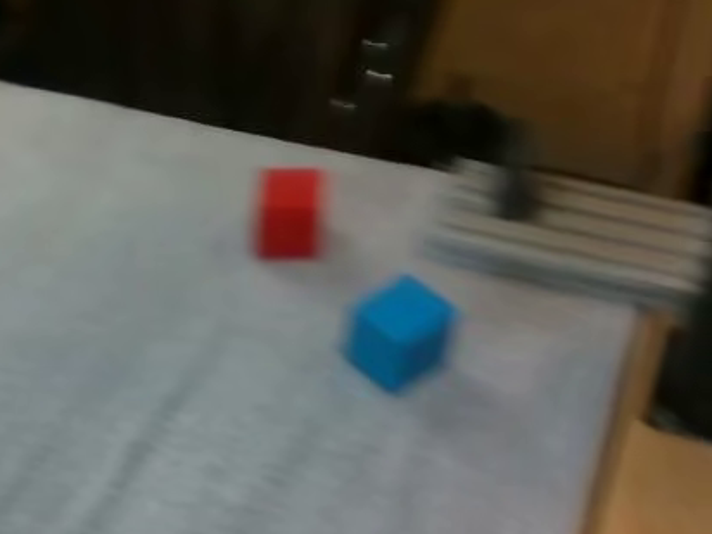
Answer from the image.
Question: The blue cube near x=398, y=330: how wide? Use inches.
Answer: 1.9 inches

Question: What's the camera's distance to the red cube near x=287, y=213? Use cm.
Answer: 53.4 centimeters

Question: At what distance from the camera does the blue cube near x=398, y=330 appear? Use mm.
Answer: 472 millimeters

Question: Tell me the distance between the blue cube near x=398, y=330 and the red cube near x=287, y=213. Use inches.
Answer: 3.9 inches

